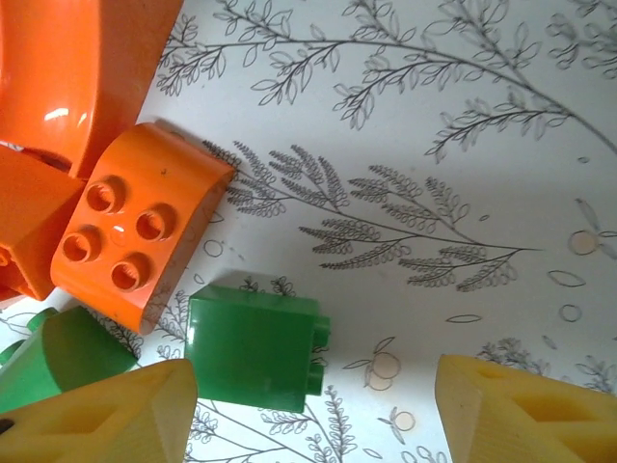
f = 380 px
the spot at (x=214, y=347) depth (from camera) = 11 cm
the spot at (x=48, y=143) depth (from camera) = 11 cm
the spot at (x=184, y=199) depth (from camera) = 11 cm
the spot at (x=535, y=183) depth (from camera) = 12 cm
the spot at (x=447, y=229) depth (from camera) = 12 cm
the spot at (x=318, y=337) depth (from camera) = 11 cm
